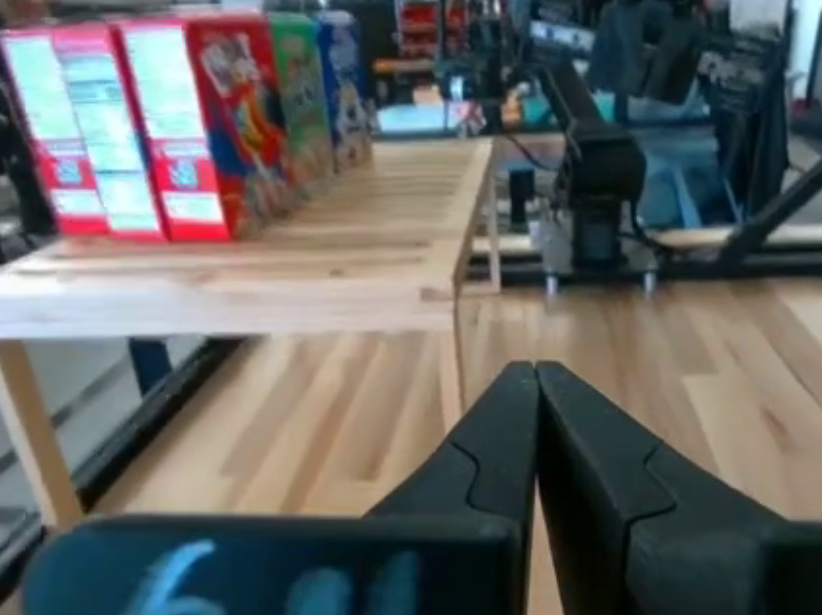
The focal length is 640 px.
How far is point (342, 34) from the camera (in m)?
0.52
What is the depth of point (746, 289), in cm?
67.2
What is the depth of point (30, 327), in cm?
31.6
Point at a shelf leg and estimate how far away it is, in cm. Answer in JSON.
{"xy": [2, 354], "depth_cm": 32.8}
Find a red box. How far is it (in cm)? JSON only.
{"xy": [63, 168], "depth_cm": 37.2}
